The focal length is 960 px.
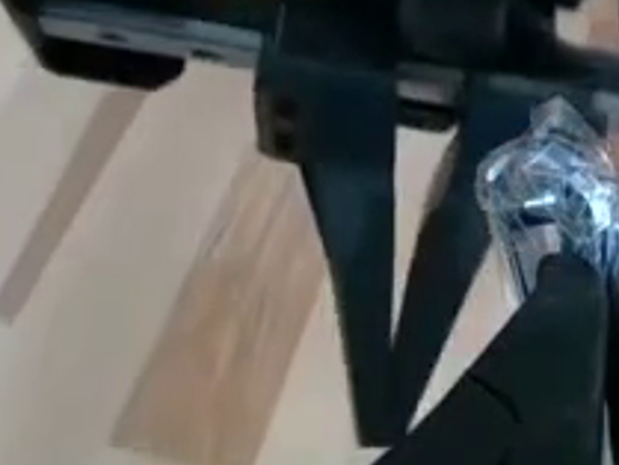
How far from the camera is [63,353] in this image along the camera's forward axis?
33.9 cm

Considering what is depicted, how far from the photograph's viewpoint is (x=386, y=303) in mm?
192

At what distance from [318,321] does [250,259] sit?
0.112ft

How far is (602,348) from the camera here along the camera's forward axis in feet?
0.262

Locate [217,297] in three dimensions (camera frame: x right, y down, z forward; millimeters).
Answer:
(-30, 22, 361)

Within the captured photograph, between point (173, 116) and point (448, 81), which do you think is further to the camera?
point (173, 116)

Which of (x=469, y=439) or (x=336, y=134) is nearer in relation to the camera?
(x=469, y=439)

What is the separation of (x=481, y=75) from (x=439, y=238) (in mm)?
34

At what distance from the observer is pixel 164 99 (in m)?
0.397

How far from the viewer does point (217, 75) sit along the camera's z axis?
1.338ft

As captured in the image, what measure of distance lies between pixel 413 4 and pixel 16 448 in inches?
7.98

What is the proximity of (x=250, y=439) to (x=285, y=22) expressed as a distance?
18.3cm

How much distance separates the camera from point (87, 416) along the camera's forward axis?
0.331 m

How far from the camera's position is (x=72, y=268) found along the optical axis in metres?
0.353

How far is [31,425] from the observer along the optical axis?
1.070ft

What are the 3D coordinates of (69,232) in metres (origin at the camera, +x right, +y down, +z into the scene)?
(-0.080, -0.001, 0.360)

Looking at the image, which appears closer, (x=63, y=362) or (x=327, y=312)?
(x=63, y=362)
